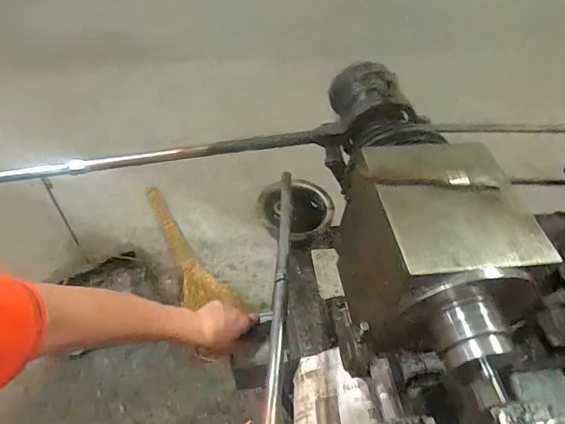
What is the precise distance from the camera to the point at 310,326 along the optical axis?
69.0 cm

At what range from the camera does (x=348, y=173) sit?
1.921 feet

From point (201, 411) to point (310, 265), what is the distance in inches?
32.22

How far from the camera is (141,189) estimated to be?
1.757 metres

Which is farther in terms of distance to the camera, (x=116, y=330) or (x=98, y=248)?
(x=98, y=248)

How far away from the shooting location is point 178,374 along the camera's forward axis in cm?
137.5

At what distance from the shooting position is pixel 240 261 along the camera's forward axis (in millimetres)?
1651

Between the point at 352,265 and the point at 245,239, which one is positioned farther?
the point at 245,239

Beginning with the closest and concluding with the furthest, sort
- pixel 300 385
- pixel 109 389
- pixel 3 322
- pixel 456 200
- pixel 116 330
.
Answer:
pixel 3 322
pixel 456 200
pixel 116 330
pixel 300 385
pixel 109 389

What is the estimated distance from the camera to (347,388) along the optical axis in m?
0.574

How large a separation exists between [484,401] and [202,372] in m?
1.066

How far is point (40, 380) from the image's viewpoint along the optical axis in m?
1.290

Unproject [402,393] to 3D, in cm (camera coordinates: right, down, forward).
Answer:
(14.3, 21.6, 50.6)

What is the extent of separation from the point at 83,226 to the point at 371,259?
1415 mm

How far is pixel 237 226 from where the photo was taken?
171.3 centimetres

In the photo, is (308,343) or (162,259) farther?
(162,259)

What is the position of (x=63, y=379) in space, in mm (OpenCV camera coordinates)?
(-666, 509, 1313)

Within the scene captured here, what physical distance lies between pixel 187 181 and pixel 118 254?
424 mm

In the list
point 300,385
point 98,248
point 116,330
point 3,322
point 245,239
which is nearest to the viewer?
point 3,322

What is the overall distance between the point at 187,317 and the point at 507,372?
49.6 cm

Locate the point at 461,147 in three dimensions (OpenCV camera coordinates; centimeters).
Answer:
(21.0, -7.5, 49.8)

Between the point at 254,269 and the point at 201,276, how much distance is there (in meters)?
0.219

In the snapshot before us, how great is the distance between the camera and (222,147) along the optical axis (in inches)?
24.21
